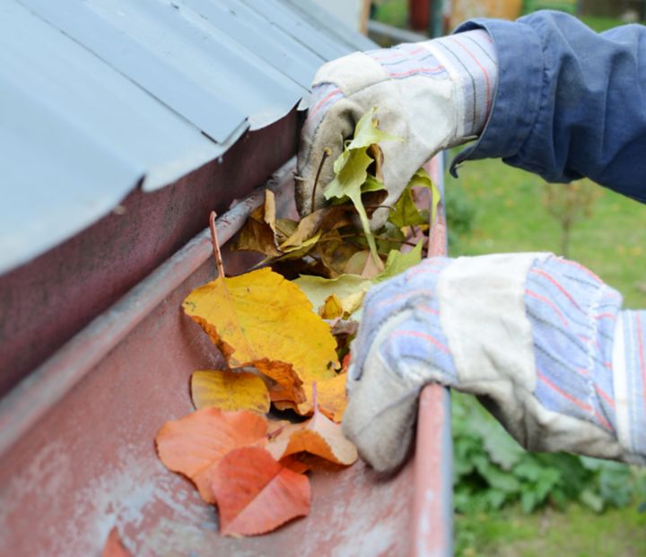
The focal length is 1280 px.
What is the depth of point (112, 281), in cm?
73.0
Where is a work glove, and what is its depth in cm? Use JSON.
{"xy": [404, 107], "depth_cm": 94.4}
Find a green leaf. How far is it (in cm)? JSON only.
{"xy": [353, 187], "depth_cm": 89.8}
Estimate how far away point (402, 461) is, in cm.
69.7
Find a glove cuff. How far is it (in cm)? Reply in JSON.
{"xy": [469, 75], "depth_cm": 99.3}
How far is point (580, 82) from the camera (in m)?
1.033
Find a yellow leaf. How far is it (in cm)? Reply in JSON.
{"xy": [266, 326], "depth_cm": 81.5}
